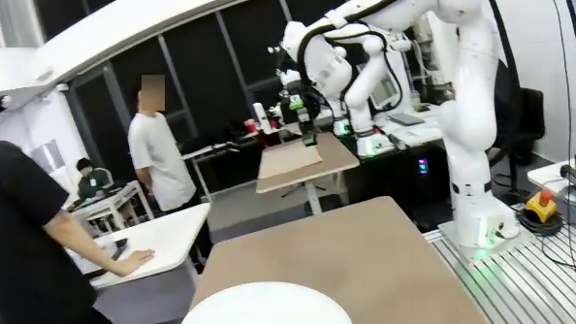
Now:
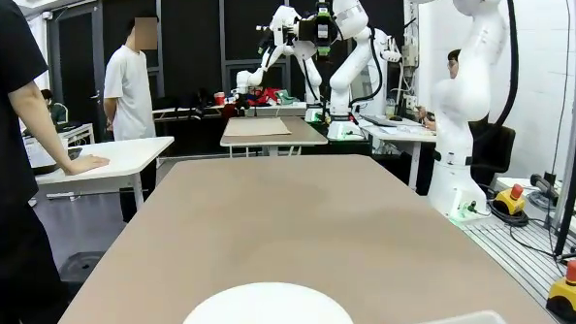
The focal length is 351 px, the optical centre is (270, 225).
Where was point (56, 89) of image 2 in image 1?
[93, 155]
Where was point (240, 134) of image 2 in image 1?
[275, 173]
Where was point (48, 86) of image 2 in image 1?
[84, 155]
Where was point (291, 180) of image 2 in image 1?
[314, 259]
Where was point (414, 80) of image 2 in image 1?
[433, 54]
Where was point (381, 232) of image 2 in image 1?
[392, 322]
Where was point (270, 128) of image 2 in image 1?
[302, 158]
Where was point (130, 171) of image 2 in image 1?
[176, 263]
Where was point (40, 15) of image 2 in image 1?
[54, 88]
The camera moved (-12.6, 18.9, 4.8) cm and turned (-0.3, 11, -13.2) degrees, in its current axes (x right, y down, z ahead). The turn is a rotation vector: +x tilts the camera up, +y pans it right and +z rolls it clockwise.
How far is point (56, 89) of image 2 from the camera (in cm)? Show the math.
In image 1: (93, 155)
Lens distortion: too large to triangulate
Depth ≈ 429.7 cm
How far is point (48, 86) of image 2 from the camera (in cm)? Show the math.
In image 1: (84, 155)
Lens distortion: too large to triangulate
Depth ≈ 422.5 cm
